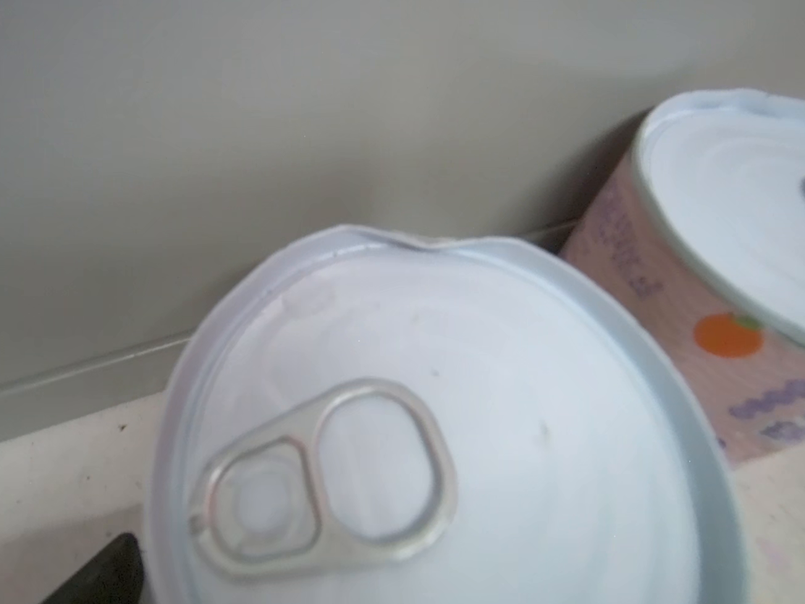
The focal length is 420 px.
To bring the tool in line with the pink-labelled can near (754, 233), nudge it right.
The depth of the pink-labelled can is 79 mm.
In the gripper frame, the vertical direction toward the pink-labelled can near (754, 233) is up.
